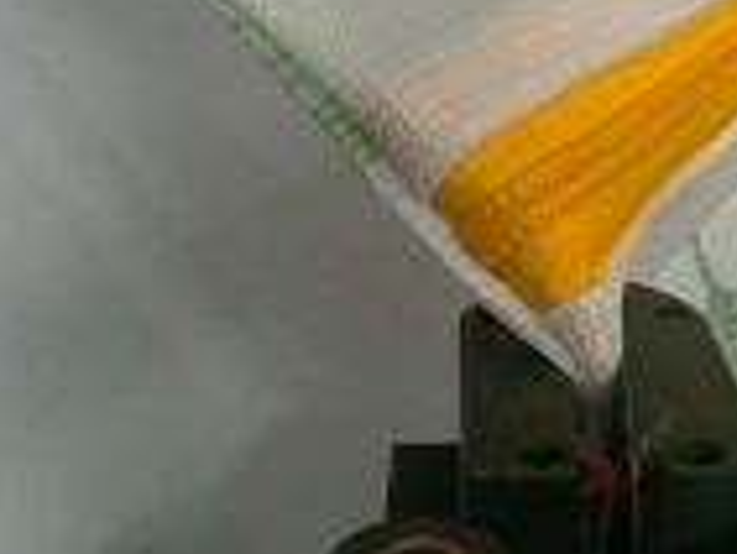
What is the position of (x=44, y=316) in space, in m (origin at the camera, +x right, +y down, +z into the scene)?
(-0.038, 0.005, 0.136)

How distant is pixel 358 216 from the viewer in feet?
0.473

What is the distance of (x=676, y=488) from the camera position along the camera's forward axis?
0.075m

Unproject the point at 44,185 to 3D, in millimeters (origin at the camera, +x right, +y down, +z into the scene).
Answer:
(-39, -11, 142)

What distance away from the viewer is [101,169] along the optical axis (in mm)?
144

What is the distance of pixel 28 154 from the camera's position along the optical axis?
0.141 meters

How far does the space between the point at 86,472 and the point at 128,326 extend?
18mm

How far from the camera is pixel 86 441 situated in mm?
134

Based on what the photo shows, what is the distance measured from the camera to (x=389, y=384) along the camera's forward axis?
14.2 cm

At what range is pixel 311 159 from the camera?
0.473 feet

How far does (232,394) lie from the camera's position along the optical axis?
0.141 meters

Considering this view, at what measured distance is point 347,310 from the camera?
14.2 cm

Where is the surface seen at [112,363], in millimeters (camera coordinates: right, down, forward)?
(-30, 10, 138)
